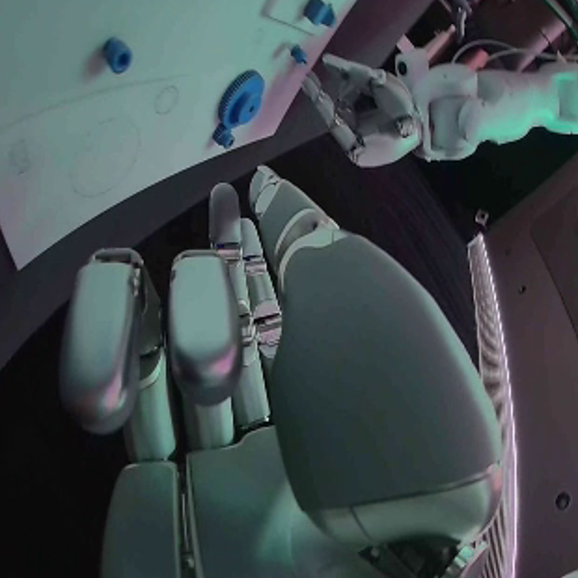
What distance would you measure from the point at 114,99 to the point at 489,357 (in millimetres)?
2660

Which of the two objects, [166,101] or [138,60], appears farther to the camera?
[166,101]

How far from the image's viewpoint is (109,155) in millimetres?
158

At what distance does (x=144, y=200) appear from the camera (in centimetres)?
24.7

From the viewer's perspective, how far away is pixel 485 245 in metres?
2.607

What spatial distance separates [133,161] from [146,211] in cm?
8.5

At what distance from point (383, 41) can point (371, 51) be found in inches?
1.61

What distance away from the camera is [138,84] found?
136mm

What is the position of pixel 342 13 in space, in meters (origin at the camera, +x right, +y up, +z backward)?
(0.064, 0.295, -0.248)

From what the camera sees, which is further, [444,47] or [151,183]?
[444,47]

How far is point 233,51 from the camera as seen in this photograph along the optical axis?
0.185 m

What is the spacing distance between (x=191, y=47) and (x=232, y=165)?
9.27 inches

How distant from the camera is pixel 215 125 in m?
0.253

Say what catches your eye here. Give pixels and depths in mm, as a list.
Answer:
- gear (241, 105): 235 mm

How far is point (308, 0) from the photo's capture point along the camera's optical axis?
183mm

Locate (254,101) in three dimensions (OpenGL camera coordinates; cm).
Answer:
(-4.1, 16.5, -24.5)

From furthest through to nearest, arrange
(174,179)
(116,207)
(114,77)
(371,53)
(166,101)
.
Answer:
(371,53) → (174,179) → (116,207) → (166,101) → (114,77)

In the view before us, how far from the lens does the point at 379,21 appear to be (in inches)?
13.80
